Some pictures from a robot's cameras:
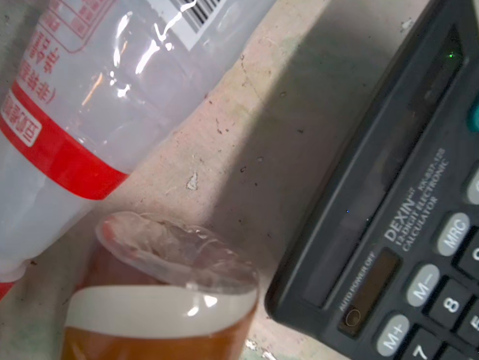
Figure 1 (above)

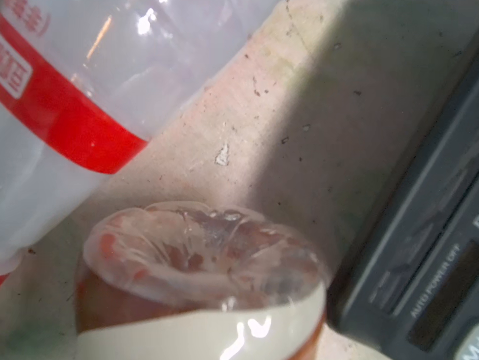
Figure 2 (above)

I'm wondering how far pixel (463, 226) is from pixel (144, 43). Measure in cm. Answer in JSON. {"answer_cm": 10.0}
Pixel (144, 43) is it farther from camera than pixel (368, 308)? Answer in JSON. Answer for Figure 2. {"answer": false}
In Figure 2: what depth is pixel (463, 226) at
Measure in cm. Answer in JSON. {"answer_cm": 10.8}
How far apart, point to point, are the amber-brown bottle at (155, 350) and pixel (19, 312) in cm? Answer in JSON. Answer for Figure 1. {"answer_cm": 9.3}
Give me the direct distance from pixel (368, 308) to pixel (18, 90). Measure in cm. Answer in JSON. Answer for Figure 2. {"answer_cm": 10.0}
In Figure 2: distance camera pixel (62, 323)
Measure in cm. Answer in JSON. {"answer_cm": 11.1}
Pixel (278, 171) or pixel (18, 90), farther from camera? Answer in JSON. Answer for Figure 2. {"answer": "pixel (278, 171)"}
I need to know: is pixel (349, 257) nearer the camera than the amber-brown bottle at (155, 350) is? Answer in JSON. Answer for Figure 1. {"answer": false}
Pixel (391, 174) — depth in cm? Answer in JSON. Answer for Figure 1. {"answer_cm": 12.9}
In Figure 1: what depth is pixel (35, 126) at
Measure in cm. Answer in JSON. {"answer_cm": 8.8}
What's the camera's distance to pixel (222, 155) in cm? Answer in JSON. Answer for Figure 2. {"answer_cm": 12.1}
